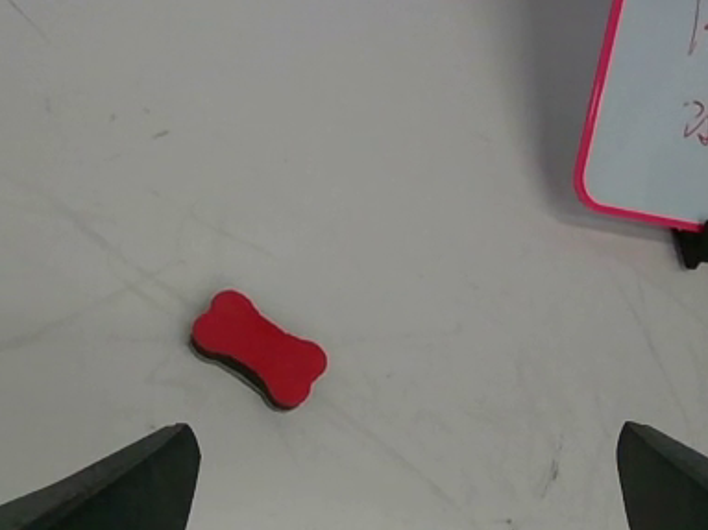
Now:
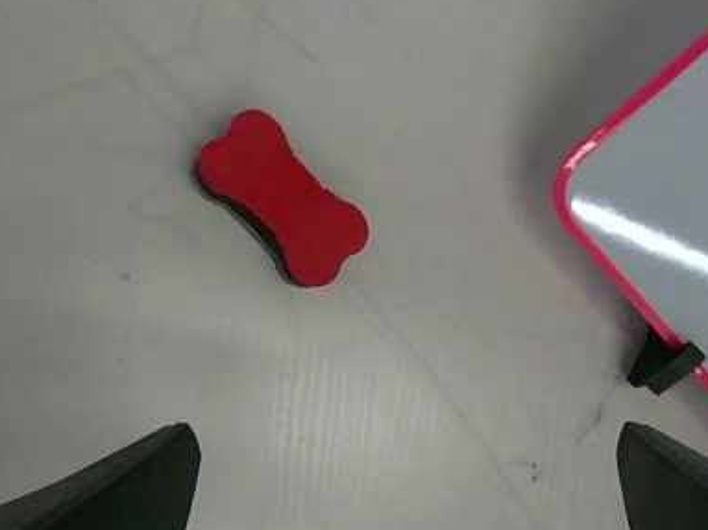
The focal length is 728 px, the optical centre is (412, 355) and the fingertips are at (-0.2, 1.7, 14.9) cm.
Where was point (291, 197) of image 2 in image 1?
[264, 344]
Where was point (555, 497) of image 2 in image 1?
out of view
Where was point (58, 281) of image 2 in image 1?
[101, 439]
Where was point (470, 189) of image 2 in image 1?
[401, 316]
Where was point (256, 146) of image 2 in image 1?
[231, 313]
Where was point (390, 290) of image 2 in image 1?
[357, 404]
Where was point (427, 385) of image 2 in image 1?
[403, 471]
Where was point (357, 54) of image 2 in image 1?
[296, 241]
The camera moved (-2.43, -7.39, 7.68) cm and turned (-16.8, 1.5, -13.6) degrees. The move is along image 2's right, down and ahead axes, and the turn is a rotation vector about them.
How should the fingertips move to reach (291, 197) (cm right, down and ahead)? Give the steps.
Match in image 1: (264, 344)
Lens distortion: small
Corrected for the turn = (264, 344) rotated by (16.8, -1.5, 13.6) degrees = (269, 84)
Shift in y = 84 − 197 = -113 px
Pixels from centre = 84 − 355 = -271 px
Depth = (focal length × move down − pixels from centre × move ahead) / shift = (728 × (-7.39) − (-271) × 7.68) / (-113) = (-5379.92 − (-2081.28)) / (-113) = -3298.64 / (-113) = 29.2 cm
Right of the camera = (x − centre x) × depth / focal length = (291 − 412) × 29.2 / 728 = -4.9 cm
Down from the camera = (y − centre y) × depth / focal length = (197 − 355) × 29.2 / 728 = -6.3 cm
From the fingertips = (right, down, depth) − fingertips = (-4.9, -6.3, 29.2) − (-0.2, 1.7, 14.9) = (-4.7, -8.0, 14.3) cm
Would the fingertips close on that exact spot? no
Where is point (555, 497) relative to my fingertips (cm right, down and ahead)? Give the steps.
Match in image 1: out of view, so can't triangulate
Depth by eye ≈ 36.7 cm
Right of the camera = (x − centre x) × depth / focal length = (555 − 412) × 36.7 / 728 = 7.2 cm
Down from the camera = (y − centre y) × depth / focal length = (497 − 355) × 36.7 / 728 = 7.2 cm
From the fingertips = (right, down, depth) − fingertips = (7.2, 7.2, 36.7) − (-0.2, 1.7, 14.9) = (7.4, 5.5, 21.8) cm
Would the fingertips close on that exact spot? no
